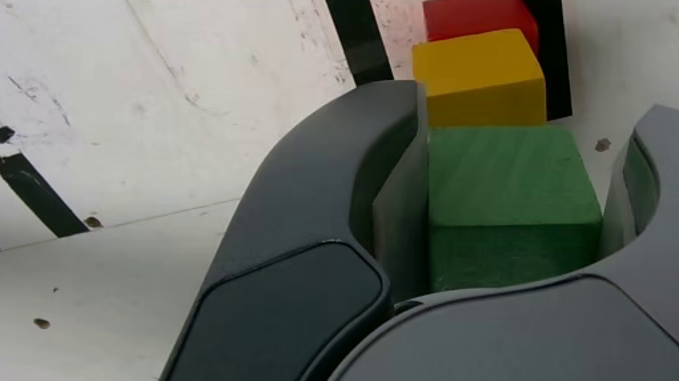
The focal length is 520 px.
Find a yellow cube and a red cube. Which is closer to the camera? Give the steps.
Yellow cube: at (470, 95), depth ≈ 16.4 cm
Red cube: at (487, 12), depth ≈ 20.9 cm
Compare the depths: 16.4 < 20.9
Closer to the camera: yellow cube
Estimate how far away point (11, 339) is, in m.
0.34
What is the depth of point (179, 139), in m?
0.26
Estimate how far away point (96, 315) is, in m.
0.33
